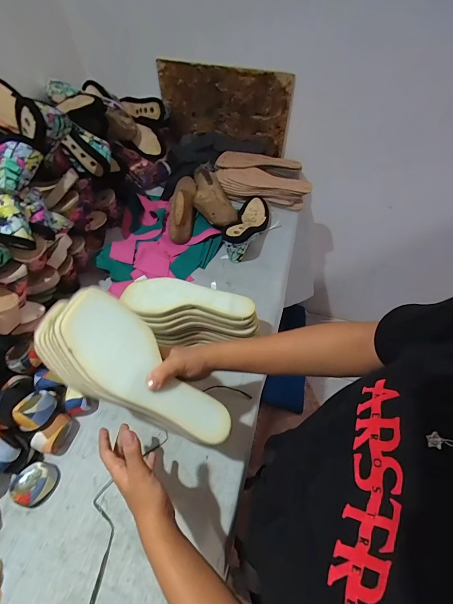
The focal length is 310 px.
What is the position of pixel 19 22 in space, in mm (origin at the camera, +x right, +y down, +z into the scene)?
(-527, -710, 783)

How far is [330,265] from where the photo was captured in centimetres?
122.2

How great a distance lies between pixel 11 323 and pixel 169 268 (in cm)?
33.9

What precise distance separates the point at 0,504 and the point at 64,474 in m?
0.100

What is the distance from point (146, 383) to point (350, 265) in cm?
104.3

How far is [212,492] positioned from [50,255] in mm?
533

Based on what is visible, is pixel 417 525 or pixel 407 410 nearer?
pixel 417 525

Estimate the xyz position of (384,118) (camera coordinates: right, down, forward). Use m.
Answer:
(0.253, -0.293, 0.492)

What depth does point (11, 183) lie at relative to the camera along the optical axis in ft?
1.662

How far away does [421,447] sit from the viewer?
0.598 ft

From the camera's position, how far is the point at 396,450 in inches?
7.59

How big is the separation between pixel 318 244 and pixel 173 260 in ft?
2.107

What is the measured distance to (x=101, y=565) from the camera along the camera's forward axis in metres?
0.435

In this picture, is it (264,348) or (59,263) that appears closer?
(264,348)

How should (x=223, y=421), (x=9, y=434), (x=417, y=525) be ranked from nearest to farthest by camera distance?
(x=417, y=525), (x=223, y=421), (x=9, y=434)

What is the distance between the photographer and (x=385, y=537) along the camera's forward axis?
16.8 centimetres

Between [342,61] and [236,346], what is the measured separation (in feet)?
1.077

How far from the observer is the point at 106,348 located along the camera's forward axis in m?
0.334

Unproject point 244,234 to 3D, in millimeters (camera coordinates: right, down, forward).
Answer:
(40, -149, 684)

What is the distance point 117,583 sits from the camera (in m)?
0.421

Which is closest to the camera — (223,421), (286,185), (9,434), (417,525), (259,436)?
(417,525)

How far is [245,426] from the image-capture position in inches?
21.05

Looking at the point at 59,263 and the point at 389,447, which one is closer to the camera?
the point at 389,447
